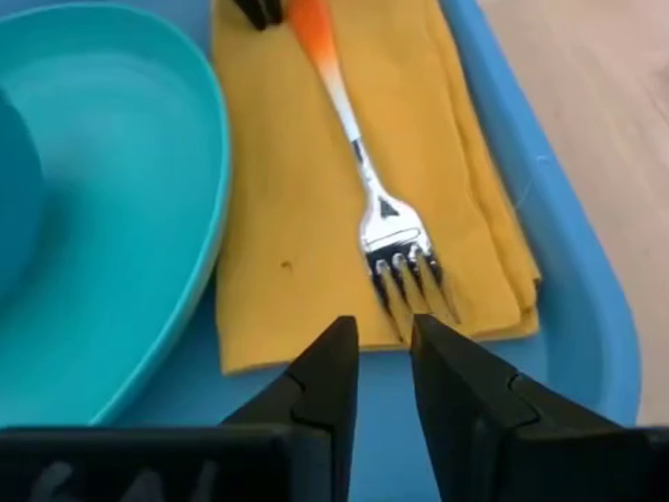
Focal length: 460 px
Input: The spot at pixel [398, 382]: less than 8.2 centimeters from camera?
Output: no
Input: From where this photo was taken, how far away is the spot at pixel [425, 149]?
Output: approximately 18.7 centimeters
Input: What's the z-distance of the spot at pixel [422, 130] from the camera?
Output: approximately 19.1 centimeters
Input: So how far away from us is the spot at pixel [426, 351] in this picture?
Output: approximately 9.0 centimeters
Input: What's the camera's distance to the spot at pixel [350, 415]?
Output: approximately 7.8 centimeters
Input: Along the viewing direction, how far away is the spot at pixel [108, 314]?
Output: approximately 19.3 centimeters
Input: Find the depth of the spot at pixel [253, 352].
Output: approximately 16.7 centimeters
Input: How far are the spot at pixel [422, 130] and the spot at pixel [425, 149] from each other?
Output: approximately 0.9 centimeters
